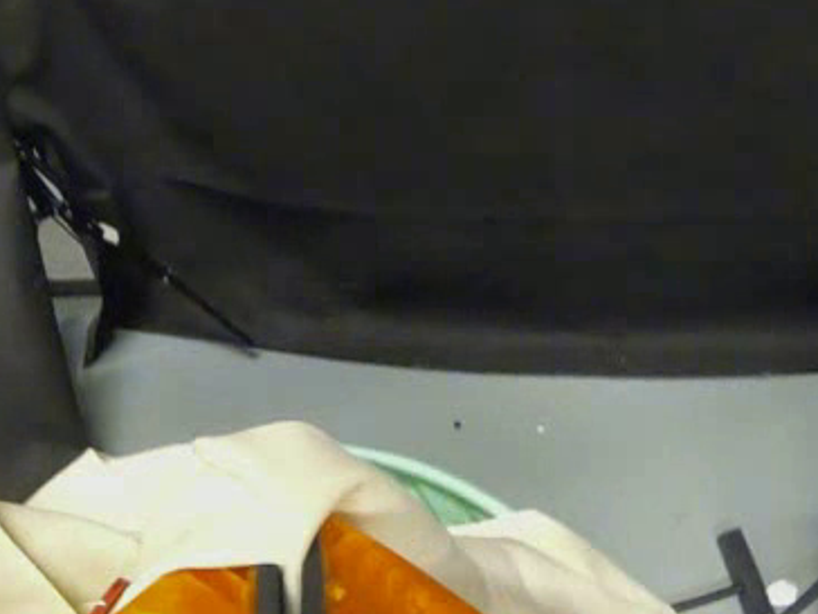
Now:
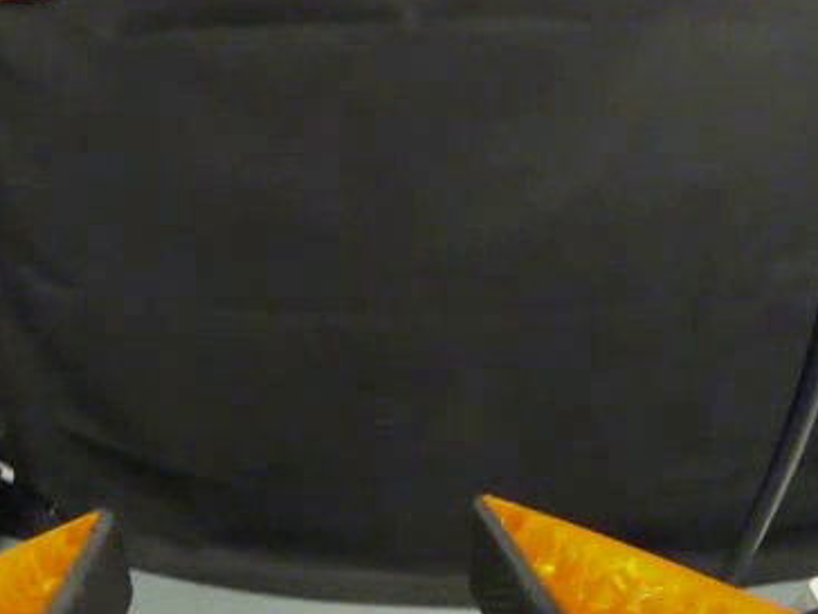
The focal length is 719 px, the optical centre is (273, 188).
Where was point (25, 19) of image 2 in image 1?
out of view
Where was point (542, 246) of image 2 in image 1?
out of view
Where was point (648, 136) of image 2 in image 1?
out of view
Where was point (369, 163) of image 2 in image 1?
out of view
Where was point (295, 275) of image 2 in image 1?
out of view
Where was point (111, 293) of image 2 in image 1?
out of view
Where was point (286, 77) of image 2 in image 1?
out of view
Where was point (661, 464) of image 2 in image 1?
out of view
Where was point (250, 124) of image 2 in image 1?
out of view
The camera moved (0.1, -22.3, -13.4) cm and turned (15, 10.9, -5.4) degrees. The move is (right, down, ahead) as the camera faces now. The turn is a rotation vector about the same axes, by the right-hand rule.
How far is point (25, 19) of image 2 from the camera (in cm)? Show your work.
Same point in image 1: out of view, so can't triangulate
Depth by eye ≈ 83.4 cm
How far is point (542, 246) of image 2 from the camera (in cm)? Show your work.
Same point in image 1: out of view, so can't triangulate
Depth by eye ≈ 81.7 cm
